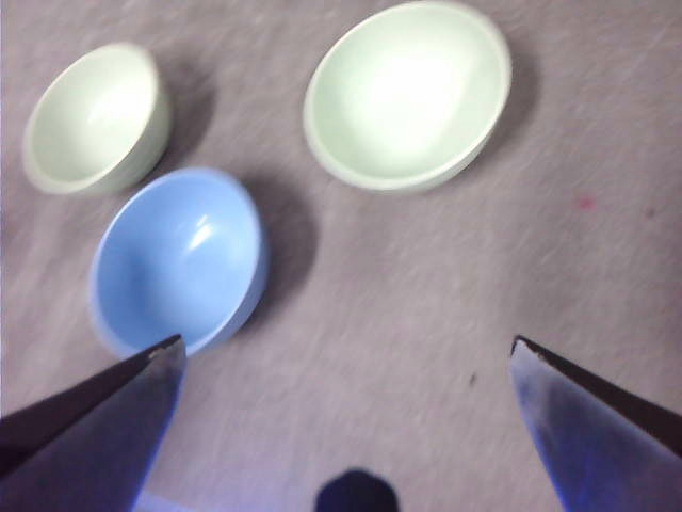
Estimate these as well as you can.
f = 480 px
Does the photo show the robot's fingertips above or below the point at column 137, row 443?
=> In the photo, the robot's fingertips are above the point at column 137, row 443.
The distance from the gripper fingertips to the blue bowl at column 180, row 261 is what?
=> Around 0.302 metres, I'd say.
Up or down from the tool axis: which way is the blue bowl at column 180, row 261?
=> The gripper should go down.
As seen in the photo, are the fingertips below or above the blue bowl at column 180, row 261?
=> In the photo, the fingertips are below the blue bowl at column 180, row 261.
